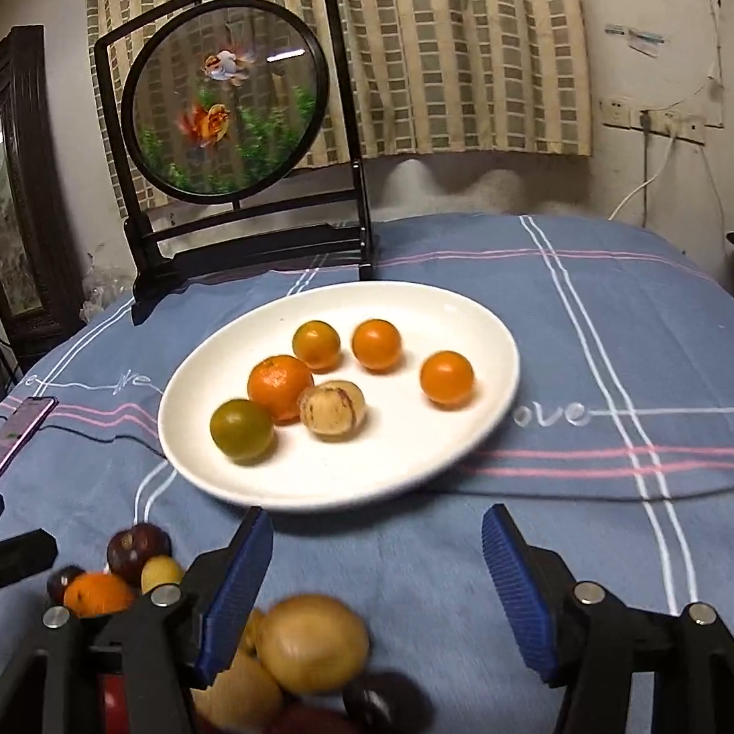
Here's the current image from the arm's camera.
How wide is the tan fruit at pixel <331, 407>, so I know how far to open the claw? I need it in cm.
3.9

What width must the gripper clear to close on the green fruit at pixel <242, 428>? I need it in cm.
3.9

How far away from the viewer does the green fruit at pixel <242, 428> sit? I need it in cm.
23.3

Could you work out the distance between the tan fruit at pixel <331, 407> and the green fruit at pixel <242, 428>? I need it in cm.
5.4

